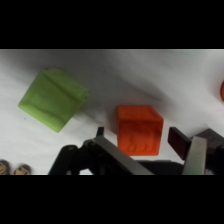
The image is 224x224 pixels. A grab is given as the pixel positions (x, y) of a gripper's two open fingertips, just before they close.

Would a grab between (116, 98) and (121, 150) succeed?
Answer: Yes

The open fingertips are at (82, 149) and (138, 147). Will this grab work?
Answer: No

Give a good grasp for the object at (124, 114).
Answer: [[106, 129], [166, 123]]

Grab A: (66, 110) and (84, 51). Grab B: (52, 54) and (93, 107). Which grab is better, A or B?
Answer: B

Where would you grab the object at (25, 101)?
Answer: [[31, 74], [89, 115]]

